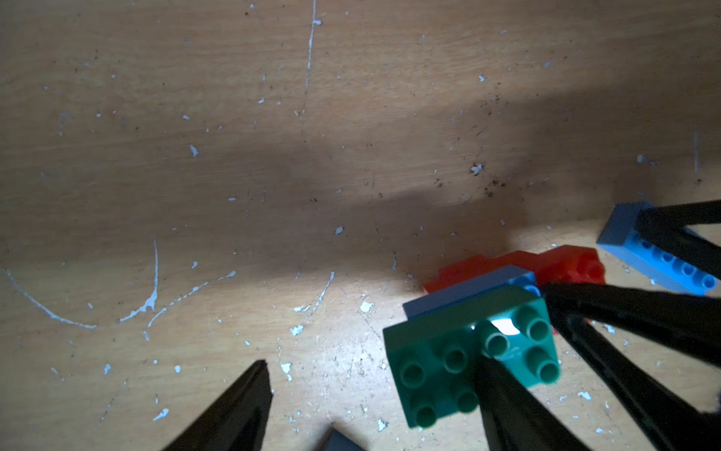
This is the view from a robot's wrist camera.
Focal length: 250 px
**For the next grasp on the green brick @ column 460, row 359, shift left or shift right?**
right

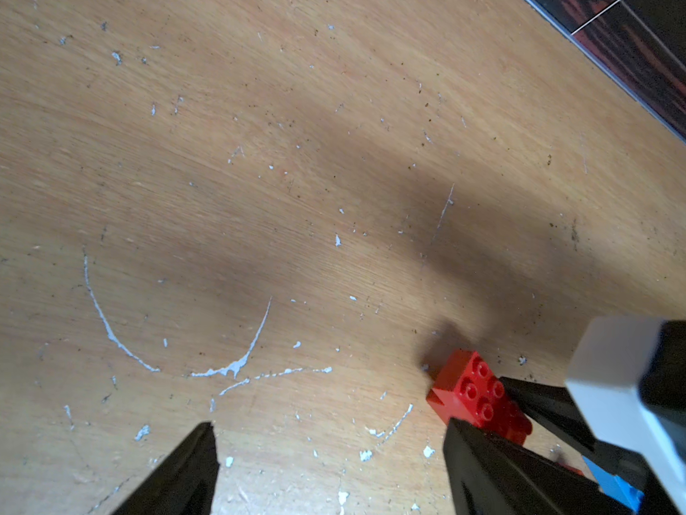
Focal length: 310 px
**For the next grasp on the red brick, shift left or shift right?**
right

